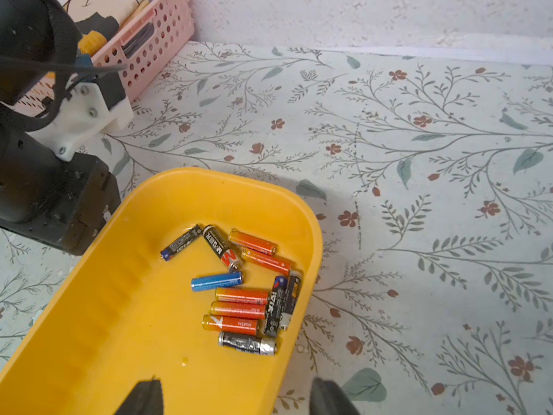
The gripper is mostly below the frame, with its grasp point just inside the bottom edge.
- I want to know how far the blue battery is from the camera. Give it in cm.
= 27.7
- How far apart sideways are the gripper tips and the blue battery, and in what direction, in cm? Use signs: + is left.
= +1.4
